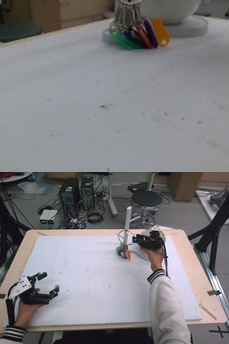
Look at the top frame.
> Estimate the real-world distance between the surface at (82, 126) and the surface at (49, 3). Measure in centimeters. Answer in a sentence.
Going straight from the surface at (82, 126) to the surface at (49, 3) covers 229.0 centimeters.
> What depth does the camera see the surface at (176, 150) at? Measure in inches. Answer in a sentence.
The distance from the camera to the surface at (176, 150) is 8.6 inches.
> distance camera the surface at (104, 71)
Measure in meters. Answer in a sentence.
The camera sees the surface at (104, 71) at a depth of 0.363 meters.
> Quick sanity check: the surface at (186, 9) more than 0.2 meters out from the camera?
Yep
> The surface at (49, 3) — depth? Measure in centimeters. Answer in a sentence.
Seen from the camera, the surface at (49, 3) lies at a depth of 235.0 centimeters.
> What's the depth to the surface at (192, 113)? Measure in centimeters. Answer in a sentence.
Along the camera's viewing axis, the surface at (192, 113) is 27.4 centimeters out.
